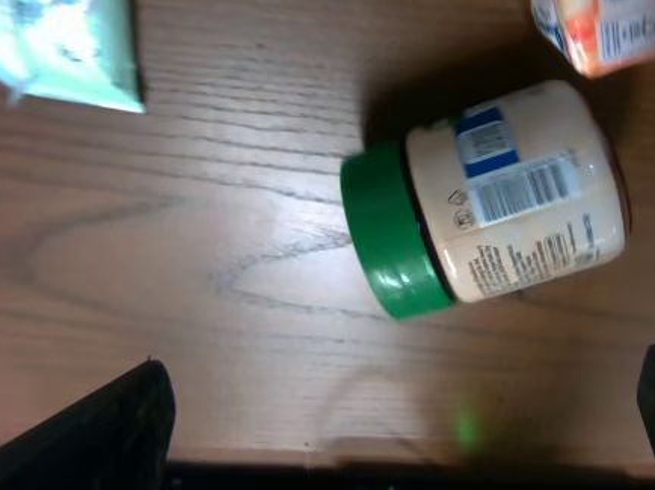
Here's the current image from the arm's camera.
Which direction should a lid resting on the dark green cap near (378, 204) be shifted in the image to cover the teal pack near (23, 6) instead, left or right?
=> left
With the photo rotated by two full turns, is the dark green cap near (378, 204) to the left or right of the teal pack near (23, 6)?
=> right
